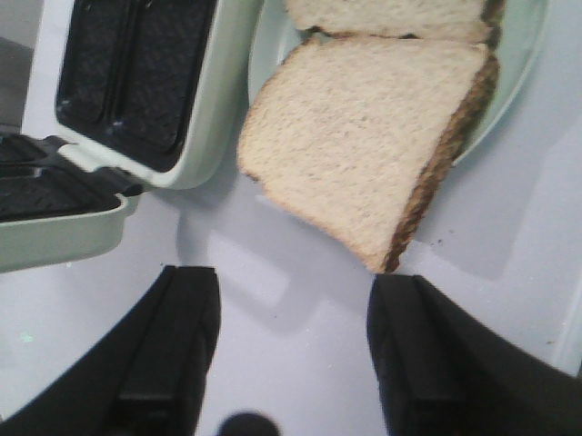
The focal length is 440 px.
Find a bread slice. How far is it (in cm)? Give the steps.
Position in the image: (352, 135)
Endpoints: (305, 219), (405, 39)
Apparent size = sqrt((405 - 305)^2 + (219 - 39)^2) = 206 px
True size: about 10.9 cm
Distance from the camera = focal length * true size / apparent size = 440 * 10.9 / 206 = 23.3 cm
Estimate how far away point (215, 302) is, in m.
0.11
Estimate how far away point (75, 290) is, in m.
0.52
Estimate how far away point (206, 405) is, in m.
0.34
